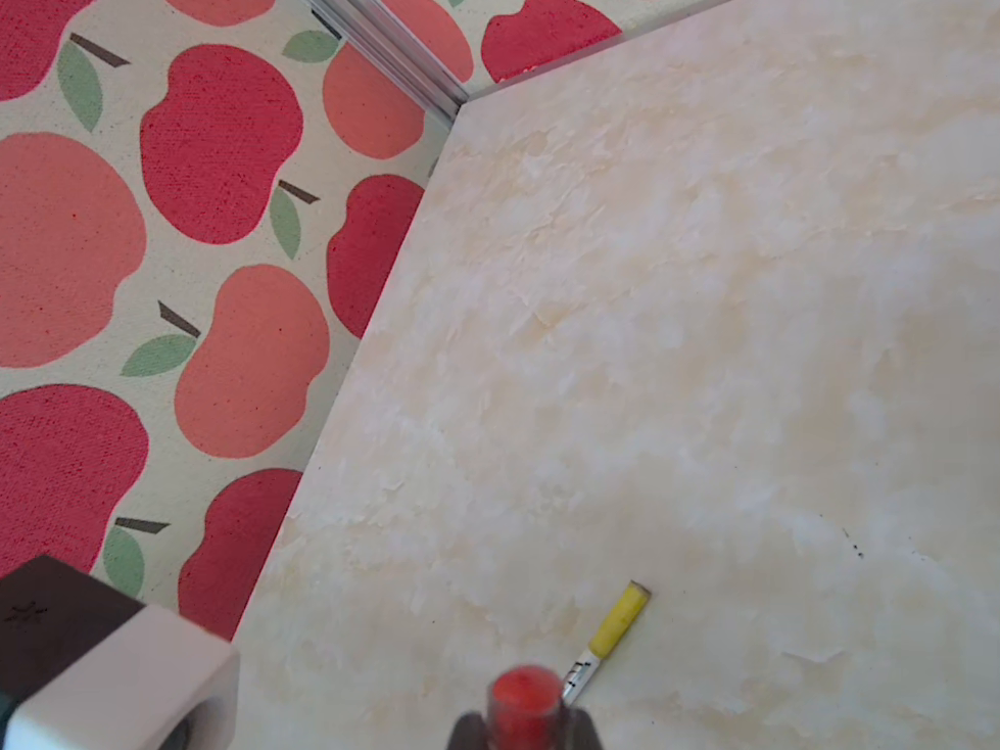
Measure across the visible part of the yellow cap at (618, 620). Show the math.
True size ≈ 4.0 cm
Edges: (595, 654), (642, 588)
Apparent size = sqrt((642 - 595)^2 + (654 - 588)^2) = 81 px
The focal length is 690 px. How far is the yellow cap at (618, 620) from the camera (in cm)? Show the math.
Depth = focal length * true size / apparent size = 690 * 4.0 / 81 = 34.1 cm
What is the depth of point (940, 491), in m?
0.285
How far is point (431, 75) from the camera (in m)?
0.796
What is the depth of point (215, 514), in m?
0.672
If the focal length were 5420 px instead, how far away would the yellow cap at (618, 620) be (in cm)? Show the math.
Depth = focal length * true size / apparent size = 5420 * 4.0 / 81 = 267.7 cm
